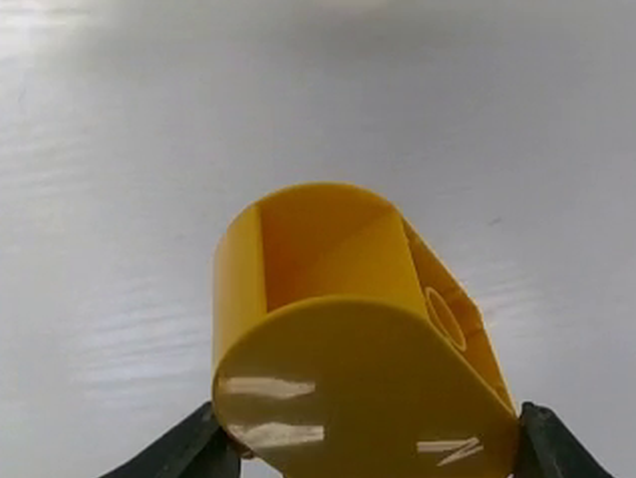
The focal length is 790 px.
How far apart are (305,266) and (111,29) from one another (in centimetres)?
13.5

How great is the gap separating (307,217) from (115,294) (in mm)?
145

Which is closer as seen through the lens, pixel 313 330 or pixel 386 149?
pixel 313 330

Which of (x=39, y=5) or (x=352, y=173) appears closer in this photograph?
(x=39, y=5)

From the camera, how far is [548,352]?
1.009 feet

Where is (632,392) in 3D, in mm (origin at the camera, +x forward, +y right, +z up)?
(323, 135, -65)

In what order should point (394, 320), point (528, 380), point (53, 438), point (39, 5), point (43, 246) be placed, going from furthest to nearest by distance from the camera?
point (528, 380) → point (53, 438) → point (43, 246) → point (39, 5) → point (394, 320)

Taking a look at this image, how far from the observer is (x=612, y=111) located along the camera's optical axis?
280mm

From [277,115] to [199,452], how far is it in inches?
6.46

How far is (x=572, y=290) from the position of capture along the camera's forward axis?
0.300 meters

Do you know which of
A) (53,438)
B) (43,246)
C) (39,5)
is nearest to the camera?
(39,5)

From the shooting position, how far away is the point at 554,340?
0.307 m

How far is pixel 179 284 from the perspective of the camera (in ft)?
0.886

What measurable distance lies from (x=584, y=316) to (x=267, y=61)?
15.7 cm

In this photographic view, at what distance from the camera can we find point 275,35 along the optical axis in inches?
9.88

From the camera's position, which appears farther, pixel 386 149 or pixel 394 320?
pixel 386 149

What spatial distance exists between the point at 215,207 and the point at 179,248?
0.059ft

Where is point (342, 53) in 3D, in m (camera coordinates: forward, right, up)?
(0.256, 0.008, 0.058)

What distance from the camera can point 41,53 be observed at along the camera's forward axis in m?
0.240

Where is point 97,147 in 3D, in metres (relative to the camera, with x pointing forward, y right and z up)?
(0.251, -0.067, 0.027)

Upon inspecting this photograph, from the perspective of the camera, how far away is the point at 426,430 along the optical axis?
127mm

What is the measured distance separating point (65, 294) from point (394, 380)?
0.171 m

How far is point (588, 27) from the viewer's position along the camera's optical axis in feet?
0.882
